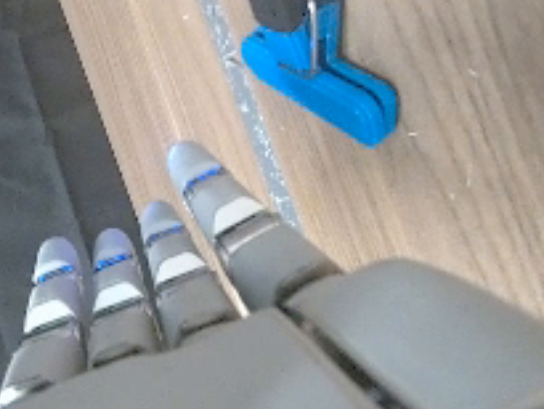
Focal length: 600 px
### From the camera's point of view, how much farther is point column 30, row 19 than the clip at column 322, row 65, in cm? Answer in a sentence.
The extra depth of point column 30, row 19 over the clip at column 322, row 65 is 28.8 centimeters.

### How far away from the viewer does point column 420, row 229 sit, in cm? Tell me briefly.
Point column 420, row 229 sits 22.7 centimeters from the camera.

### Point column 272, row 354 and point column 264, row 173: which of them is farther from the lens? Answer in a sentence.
Of point column 272, row 354 and point column 264, row 173, the camera is farther from point column 264, row 173.

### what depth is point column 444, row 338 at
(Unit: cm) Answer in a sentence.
The z-distance from the camera to point column 444, row 338 is 6.9 centimeters.

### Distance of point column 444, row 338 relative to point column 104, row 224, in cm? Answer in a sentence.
The distance of point column 104, row 224 from point column 444, row 338 is about 48.8 centimeters.

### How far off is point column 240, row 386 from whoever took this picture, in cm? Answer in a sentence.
Along the camera's viewing axis, point column 240, row 386 is 6.5 centimeters out.

